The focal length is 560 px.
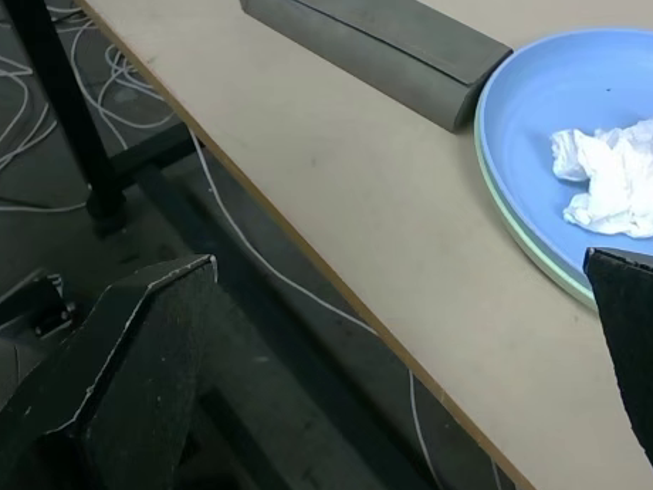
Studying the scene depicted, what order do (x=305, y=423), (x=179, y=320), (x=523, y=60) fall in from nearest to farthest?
(x=179, y=320) → (x=523, y=60) → (x=305, y=423)

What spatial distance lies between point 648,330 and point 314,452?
801mm

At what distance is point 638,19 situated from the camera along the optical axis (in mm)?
329

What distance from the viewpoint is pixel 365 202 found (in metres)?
0.253

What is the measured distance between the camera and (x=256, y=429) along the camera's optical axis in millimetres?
840

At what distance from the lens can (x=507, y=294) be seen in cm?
23.1

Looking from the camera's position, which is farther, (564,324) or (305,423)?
(305,423)

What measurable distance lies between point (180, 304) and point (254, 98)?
21.7 centimetres

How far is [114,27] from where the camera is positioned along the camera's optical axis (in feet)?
1.015

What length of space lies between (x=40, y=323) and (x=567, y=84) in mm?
845

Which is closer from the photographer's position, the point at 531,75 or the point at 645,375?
the point at 645,375

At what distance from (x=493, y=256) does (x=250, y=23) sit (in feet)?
0.629

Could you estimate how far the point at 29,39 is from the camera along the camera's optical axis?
0.715 metres

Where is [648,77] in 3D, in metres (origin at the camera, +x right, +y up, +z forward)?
(0.169, 0.088, 0.283)

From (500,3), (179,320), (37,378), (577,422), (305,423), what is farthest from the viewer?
(305,423)

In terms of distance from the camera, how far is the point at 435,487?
2.610 feet

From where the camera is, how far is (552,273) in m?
0.222

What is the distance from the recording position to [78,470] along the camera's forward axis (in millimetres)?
61

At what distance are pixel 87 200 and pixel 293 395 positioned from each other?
1.592 ft

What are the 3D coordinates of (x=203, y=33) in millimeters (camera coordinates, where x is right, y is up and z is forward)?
(-69, 119, 310)

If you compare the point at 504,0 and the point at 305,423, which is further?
the point at 305,423

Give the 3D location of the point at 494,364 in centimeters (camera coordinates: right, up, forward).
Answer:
(6.5, -4.5, 21.5)

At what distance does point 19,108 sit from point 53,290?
0.485 meters
